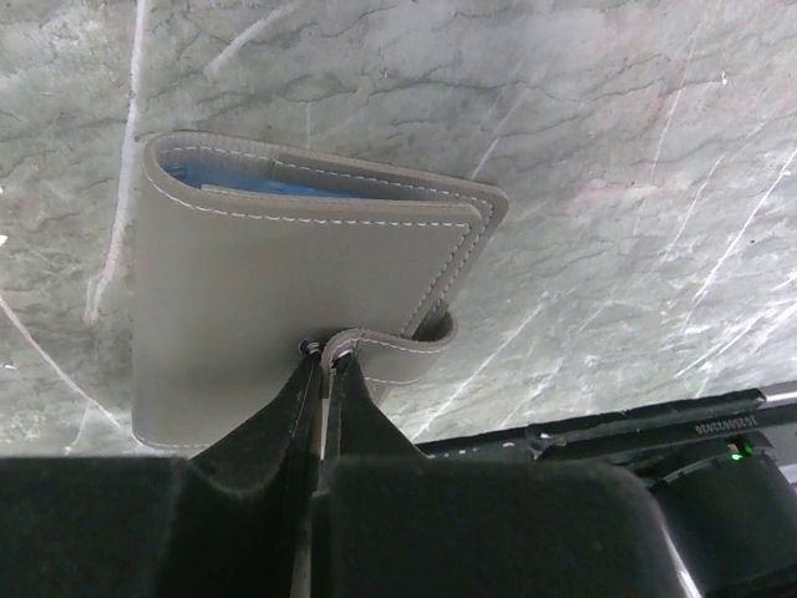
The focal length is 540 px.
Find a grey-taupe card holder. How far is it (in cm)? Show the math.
Pixel: (283, 299)
Opposite edges: (130, 283), (455, 321)
Size in pixels = √((455 − 130)² + (321 − 283)²) = 327 px
Actual size ≈ 8.8 cm
Depth = focal length × actual size / size in pixels = 540 × 8.8 / 327 = 14.5 cm
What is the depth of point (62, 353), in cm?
14.7
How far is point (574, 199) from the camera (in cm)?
13.9
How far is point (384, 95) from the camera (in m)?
0.107
